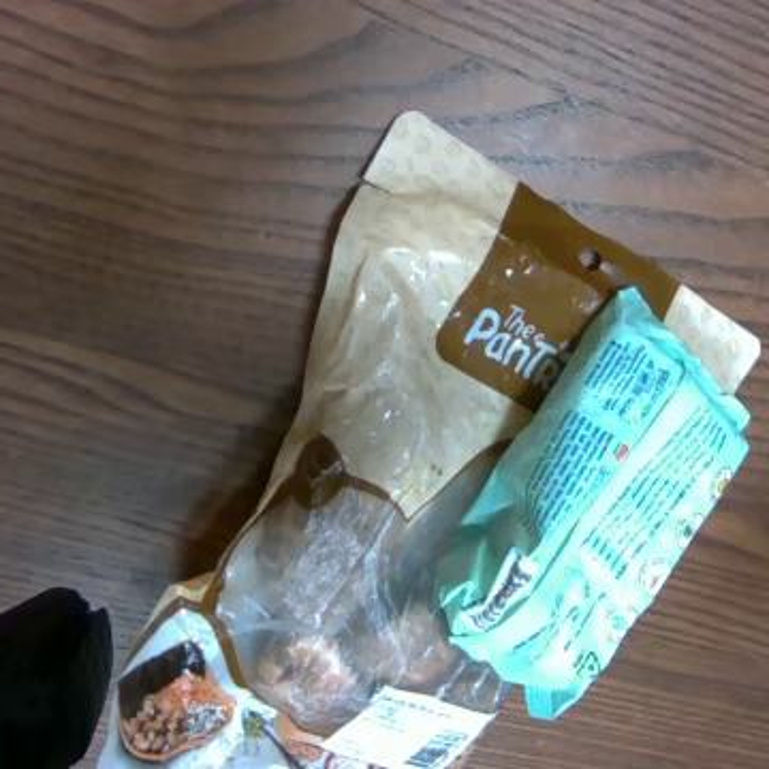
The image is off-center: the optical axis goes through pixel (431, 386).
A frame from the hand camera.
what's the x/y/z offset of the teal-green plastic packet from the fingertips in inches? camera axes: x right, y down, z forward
2.3, -0.3, 4.7

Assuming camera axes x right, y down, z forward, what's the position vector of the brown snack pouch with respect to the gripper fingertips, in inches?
0.6, -2.7, 4.7

